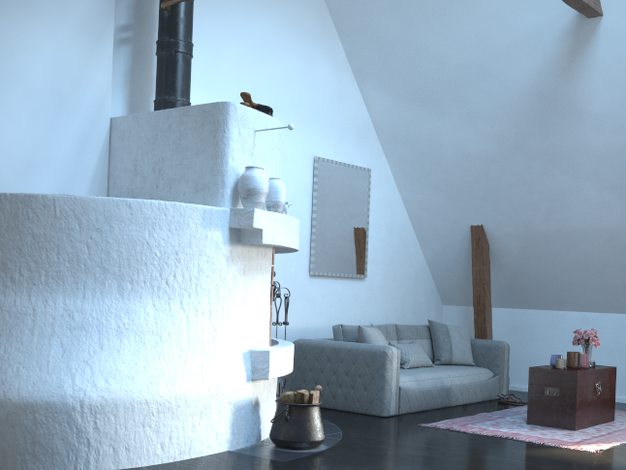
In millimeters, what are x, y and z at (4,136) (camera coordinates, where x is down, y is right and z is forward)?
(-663, -2073, 5742)

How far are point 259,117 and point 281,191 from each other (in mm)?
547

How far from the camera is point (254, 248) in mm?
5919

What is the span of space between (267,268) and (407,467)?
5.61 ft

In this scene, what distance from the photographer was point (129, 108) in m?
6.83

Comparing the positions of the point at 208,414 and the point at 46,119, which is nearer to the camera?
the point at 208,414

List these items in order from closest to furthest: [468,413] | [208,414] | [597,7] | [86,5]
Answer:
[208,414] → [86,5] → [597,7] → [468,413]

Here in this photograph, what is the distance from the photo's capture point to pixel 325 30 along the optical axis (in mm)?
8848

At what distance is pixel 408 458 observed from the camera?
555 centimetres

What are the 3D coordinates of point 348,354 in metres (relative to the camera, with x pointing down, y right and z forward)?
(1.06, 0.31, 7.61)

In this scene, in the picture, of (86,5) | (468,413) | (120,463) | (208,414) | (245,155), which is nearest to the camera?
(120,463)

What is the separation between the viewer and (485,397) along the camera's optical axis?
28.9 ft

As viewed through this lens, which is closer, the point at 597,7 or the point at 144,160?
the point at 144,160

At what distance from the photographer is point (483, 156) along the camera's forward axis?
355 inches

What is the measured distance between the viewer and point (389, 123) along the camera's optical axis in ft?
30.8

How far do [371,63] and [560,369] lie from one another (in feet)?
12.1

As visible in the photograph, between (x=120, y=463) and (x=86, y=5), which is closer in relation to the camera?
(x=120, y=463)

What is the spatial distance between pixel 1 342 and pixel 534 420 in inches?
177

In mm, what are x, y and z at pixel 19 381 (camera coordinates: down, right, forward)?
(821, -1648, 4732)

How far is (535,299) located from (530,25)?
3.32 meters

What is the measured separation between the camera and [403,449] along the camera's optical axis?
589 centimetres

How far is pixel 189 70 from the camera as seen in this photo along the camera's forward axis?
669 centimetres

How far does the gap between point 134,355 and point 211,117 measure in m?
1.72
